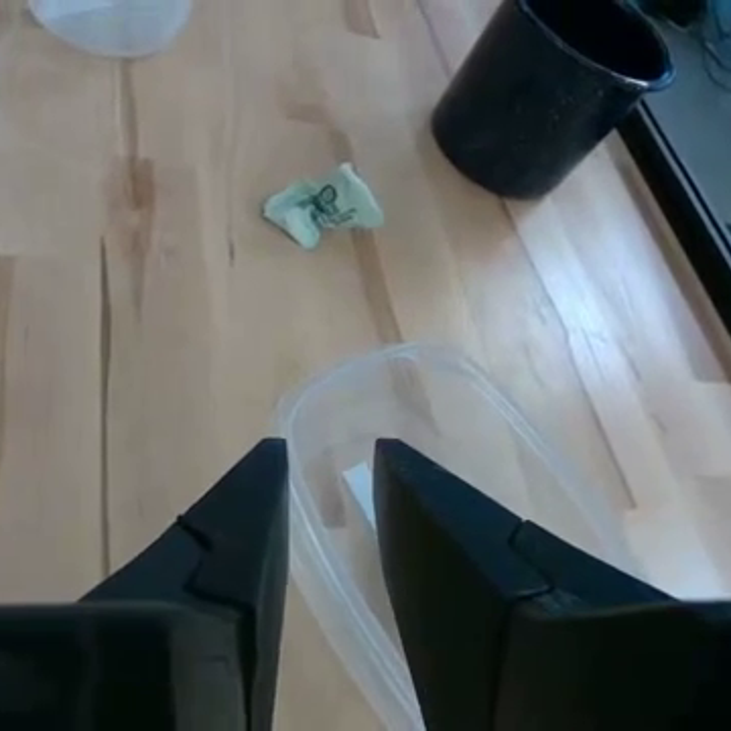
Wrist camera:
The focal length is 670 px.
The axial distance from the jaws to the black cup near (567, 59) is 0.246 metres.
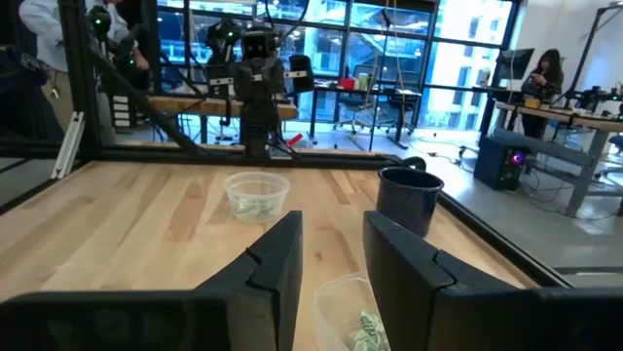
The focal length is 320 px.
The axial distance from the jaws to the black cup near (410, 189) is 0.323 metres.
